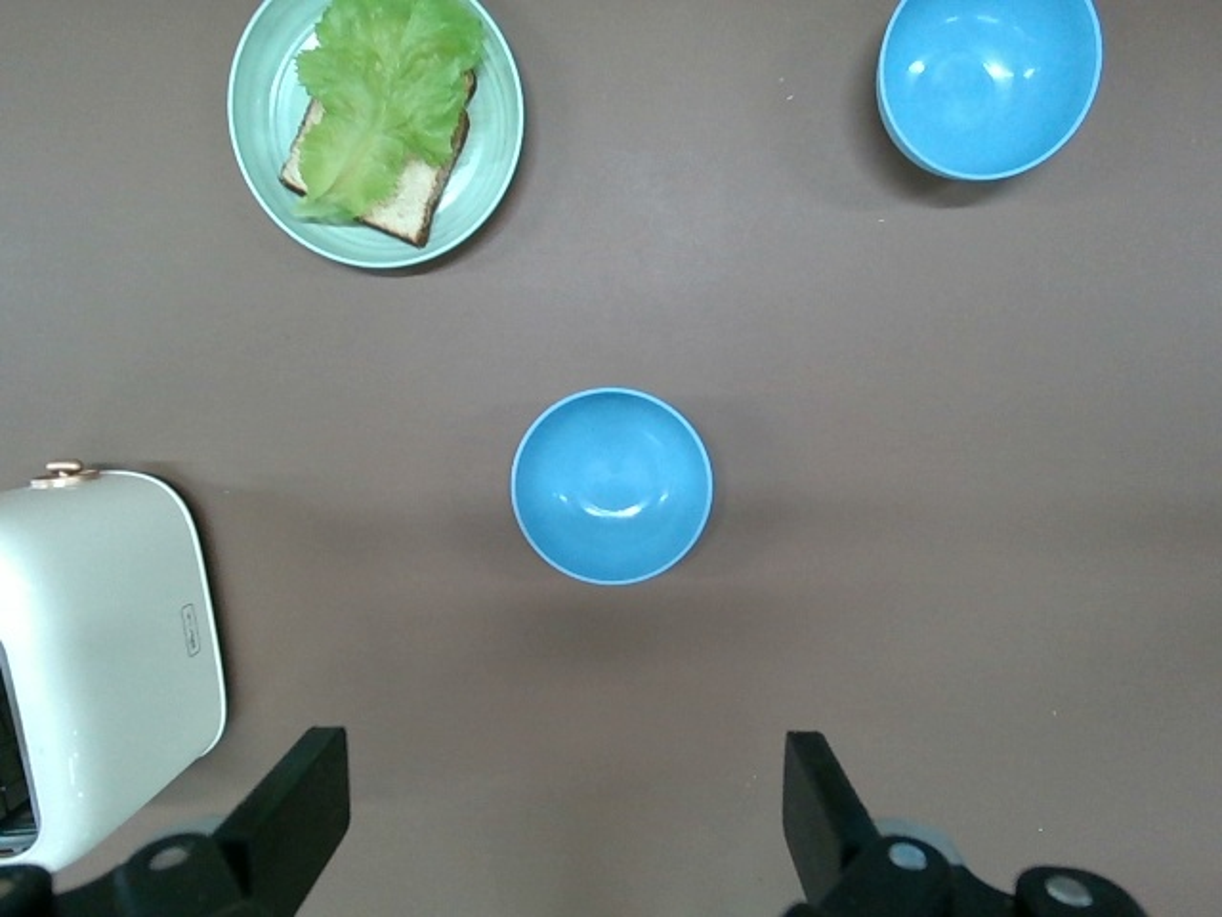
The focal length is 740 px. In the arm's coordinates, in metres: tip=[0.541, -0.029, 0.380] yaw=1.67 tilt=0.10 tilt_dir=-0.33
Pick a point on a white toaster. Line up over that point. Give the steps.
White toaster: at (96, 652)
Going straight down, the gripper lands at: (625, 458)
Offset right in the image ≈ -0.319 m
Offset up in the image ≈ -0.094 m
Image right, in the arm's axes = (cos(yaw), sin(yaw)) = (cos(1.67), sin(1.67)) = (-0.099, 0.995)
Image up, in the arm's axes = (-sin(yaw), cos(yaw)) = (-0.995, -0.099)
Move = offset right × image right + offset up × image up = -0.319 × (-0.099, 0.995) + (-0.094) × (-0.995, -0.099) = (0.125, -0.308) m
Target = tip + move = (0.541, -0.029) + (0.125, -0.308) = (0.666, -0.337) m
Length of the move = √(0.125² + (-0.308)²) = 0.332 m
Lined up before the move (within 0.02 m)? 0.332 ≥ 0.02, so no
